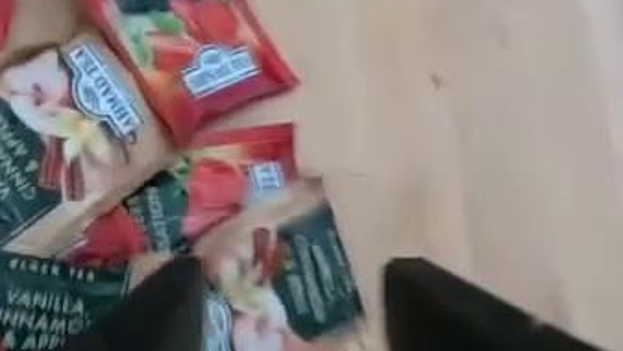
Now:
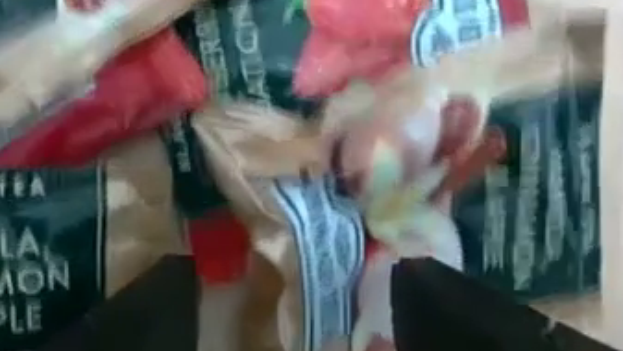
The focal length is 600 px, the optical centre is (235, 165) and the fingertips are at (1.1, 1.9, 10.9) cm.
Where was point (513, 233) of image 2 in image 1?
[307, 294]
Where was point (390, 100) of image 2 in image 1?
[228, 235]
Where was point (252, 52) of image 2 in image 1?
[158, 214]
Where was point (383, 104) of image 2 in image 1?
[224, 238]
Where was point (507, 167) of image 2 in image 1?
[293, 260]
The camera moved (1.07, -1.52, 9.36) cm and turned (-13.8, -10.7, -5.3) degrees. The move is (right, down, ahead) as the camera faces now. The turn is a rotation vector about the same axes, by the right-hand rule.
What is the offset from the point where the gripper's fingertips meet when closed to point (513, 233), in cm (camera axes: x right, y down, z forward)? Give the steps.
Match in image 1: (307, 294)
Lens distortion: small
Corrected for the turn = (307, 294) rotated by (13.8, 10.7, 5.3) degrees = (416, 161)
Shift in x = 416 - 513 = -97 px
Pixels from centre = 416 - 235 = 181 px
Depth = (focal length × move right - pixels from centre × move ahead) / shift = (600 × 1.07 - 181 × 9.36) / (-97) = (642 - 1694.16) / (-97) = -1052.16 / (-97) = 10.8 cm
Right of the camera = (x - centre x) × depth / focal length = (513 - 235) × 10.8 / 600 = 5.0 cm
Down from the camera = (y - centre y) × depth / focal length = (233 - 165) × 10.8 / 600 = 1.2 cm
Offset = (right, down, depth) - fingertips = (5.0, 1.2, 10.8) - (1.1, 1.9, 10.9) = (3.9, -0.7, -0.1) cm
If I closed now, would that point be between the fingertips? maybe
